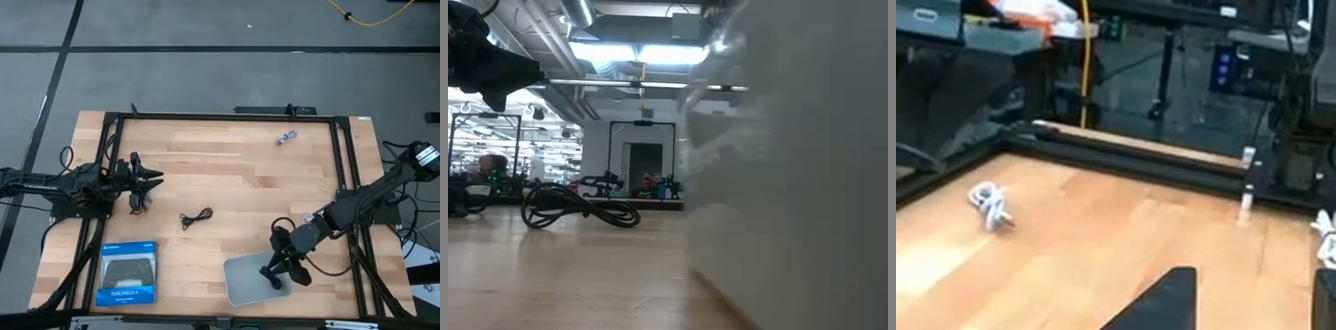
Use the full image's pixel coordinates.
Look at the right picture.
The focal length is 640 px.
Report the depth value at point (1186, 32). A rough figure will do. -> 3.46 metres
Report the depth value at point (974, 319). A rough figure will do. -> 0.45 metres
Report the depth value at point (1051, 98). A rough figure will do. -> 2.59 metres
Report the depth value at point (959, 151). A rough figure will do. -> 0.75 metres
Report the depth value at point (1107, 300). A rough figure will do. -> 0.50 metres
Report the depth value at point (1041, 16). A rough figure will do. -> 2.26 metres
